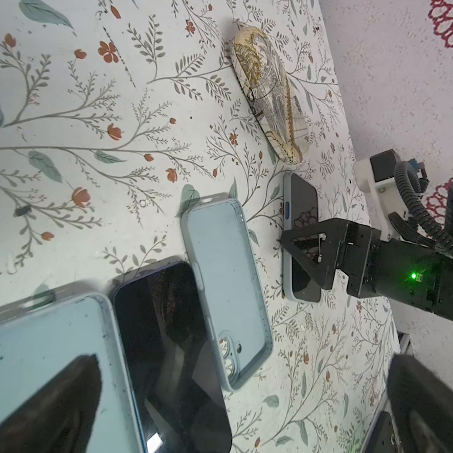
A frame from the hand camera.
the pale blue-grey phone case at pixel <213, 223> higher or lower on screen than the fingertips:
higher
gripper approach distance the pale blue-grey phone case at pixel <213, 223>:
18 cm
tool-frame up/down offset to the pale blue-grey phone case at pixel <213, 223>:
down 6 cm
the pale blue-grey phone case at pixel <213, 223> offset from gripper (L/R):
left 3 cm
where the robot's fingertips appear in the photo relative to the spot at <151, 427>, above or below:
above
